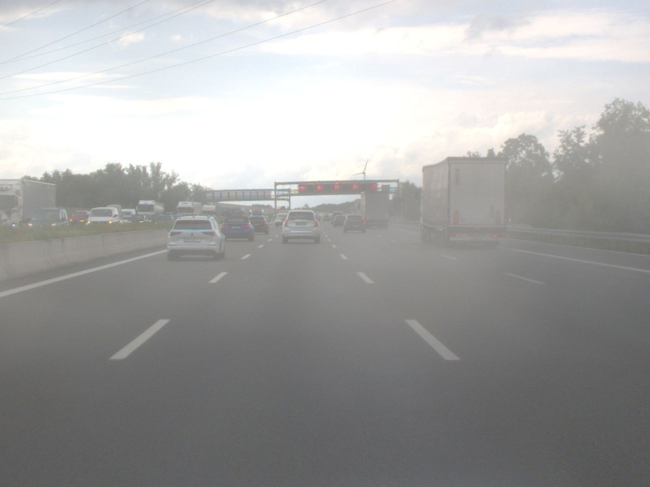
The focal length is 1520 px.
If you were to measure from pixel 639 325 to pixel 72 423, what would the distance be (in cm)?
1165

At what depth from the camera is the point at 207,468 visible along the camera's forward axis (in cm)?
906

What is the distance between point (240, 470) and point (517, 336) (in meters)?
10.6

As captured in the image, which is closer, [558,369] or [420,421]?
[420,421]

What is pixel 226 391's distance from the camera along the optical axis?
1299 centimetres

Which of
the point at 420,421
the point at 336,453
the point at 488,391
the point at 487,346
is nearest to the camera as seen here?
the point at 336,453

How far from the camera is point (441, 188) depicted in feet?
214

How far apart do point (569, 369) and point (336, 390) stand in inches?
123

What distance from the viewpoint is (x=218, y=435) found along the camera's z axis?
10.6 metres

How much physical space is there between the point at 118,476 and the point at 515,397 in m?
4.85

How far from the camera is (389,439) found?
414 inches

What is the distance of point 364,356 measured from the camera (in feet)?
53.5

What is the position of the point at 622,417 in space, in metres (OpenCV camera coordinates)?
(2.27, 1.32, 11.62)

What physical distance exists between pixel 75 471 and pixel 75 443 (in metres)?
1.07

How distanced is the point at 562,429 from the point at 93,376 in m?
5.15

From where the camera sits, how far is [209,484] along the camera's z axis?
334 inches

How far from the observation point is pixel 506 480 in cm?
877

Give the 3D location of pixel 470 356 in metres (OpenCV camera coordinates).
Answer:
(1.58, 1.22, 16.44)

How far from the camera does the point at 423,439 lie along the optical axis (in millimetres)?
10523

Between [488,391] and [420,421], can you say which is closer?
[420,421]

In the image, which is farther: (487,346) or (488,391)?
(487,346)

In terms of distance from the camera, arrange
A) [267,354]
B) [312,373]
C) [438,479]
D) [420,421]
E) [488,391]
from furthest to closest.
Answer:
[267,354] → [312,373] → [488,391] → [420,421] → [438,479]

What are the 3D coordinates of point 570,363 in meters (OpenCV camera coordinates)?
(2.53, 1.24, 15.72)
